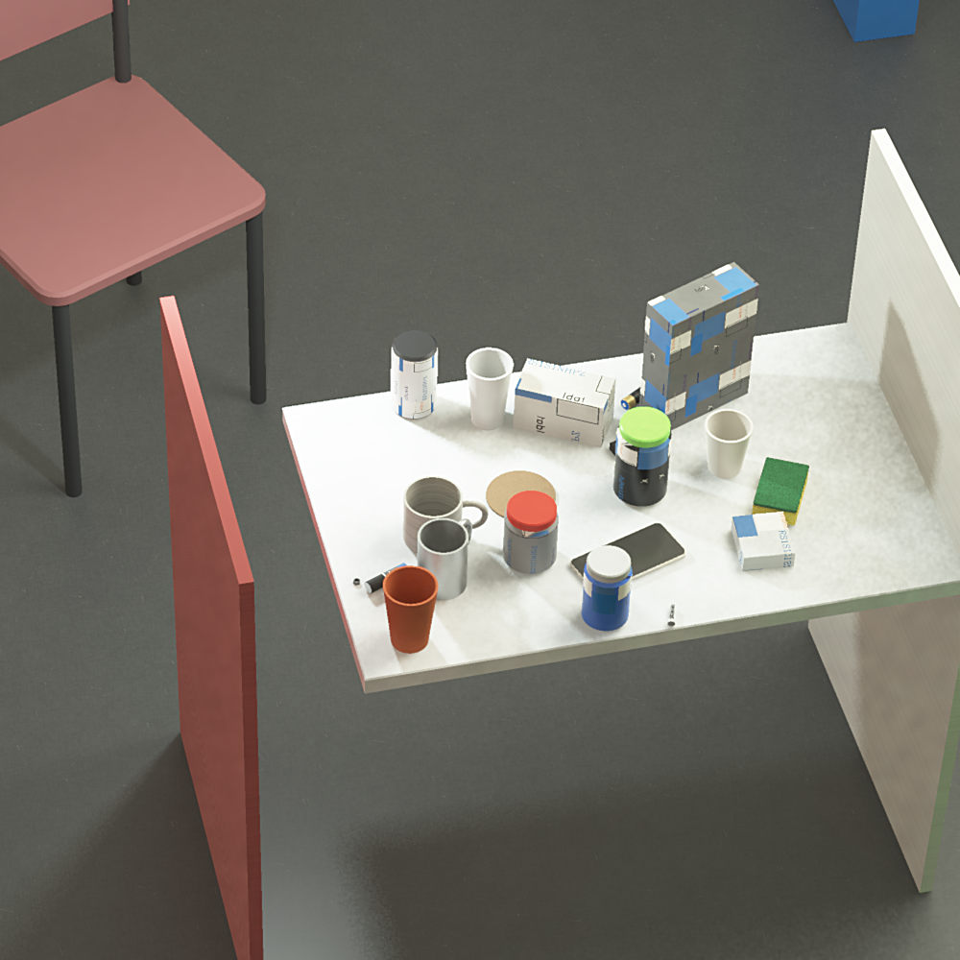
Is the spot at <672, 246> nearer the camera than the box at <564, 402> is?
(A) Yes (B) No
(B) No
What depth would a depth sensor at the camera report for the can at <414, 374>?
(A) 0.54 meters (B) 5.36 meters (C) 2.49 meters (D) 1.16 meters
(B) 5.36 meters
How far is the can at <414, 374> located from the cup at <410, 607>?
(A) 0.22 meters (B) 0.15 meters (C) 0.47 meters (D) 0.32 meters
(C) 0.47 meters
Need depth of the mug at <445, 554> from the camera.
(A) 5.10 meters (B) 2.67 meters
(A) 5.10 meters
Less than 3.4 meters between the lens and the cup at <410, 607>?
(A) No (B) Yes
(A) No
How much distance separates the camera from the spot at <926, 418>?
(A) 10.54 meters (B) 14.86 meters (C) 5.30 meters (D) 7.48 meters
(C) 5.30 meters
